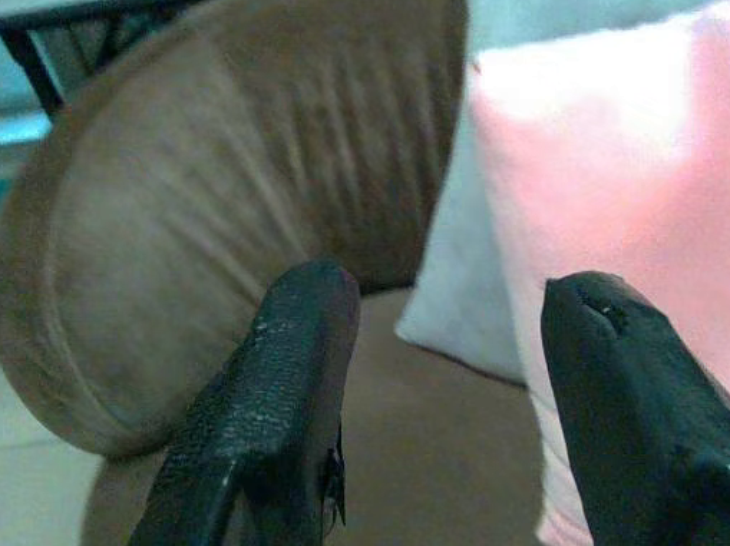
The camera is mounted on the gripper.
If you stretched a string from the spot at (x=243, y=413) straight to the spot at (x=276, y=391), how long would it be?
The distance is about 0.4 centimeters.
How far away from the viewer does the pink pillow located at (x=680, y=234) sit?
34.8 centimeters from the camera.
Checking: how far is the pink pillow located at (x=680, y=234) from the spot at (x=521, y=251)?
Straight line: 9.8 centimeters.
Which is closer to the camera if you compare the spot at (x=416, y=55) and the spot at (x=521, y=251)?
The spot at (x=521, y=251), by the look of it.
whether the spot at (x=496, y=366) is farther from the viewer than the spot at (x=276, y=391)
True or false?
True
